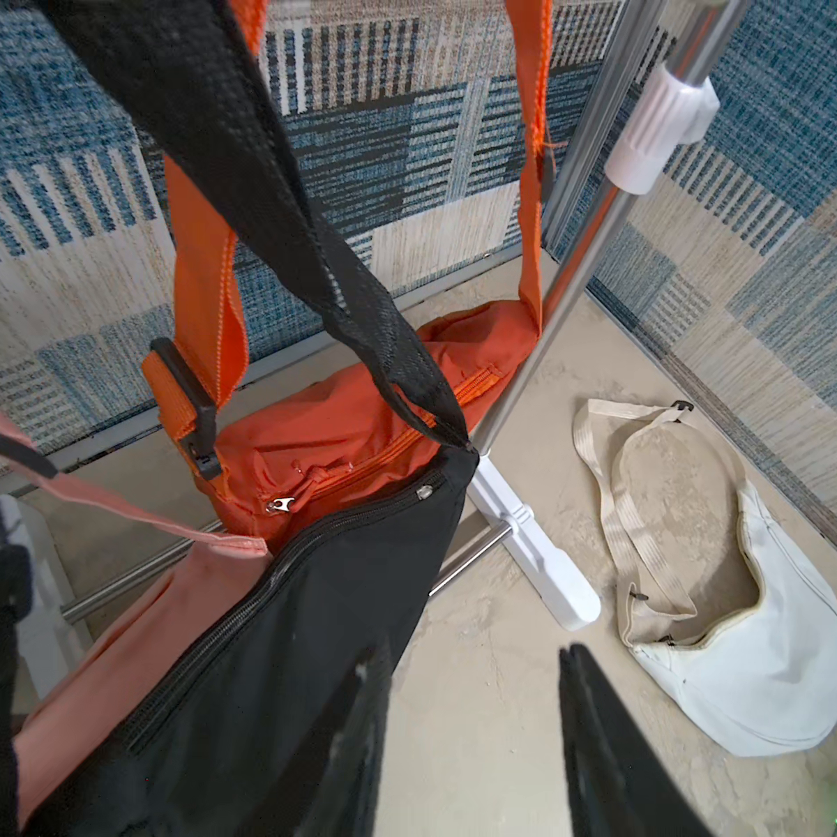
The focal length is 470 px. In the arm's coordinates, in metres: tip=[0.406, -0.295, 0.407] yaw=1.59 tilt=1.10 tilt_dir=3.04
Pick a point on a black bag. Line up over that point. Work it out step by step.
Black bag: pixel (293, 652)
Where the gripper would land: (375, 738)
Offset right in the image ≈ -0.059 m
Offset up in the image ≈ 0.033 m
Image right, in the arm's axes = (cos(yaw), sin(yaw)) = (cos(1.59), sin(1.59)) = (-0.019, 1.000)
Image up, in the arm's axes = (-sin(yaw), cos(yaw)) = (-1.000, -0.019)
Move = offset right × image right + offset up × image up = -0.059 × (-0.019, 1.000) + 0.033 × (-1.000, -0.019) = (-0.032, -0.060) m
Goal = tip + move = (0.406, -0.295) + (-0.032, -0.060) = (0.374, -0.355) m
Distance to move = √((-0.032)² + (-0.060)²) = 0.068 m
Already lined up (within 0.02 m)? 0.068 ≥ 0.02, so no
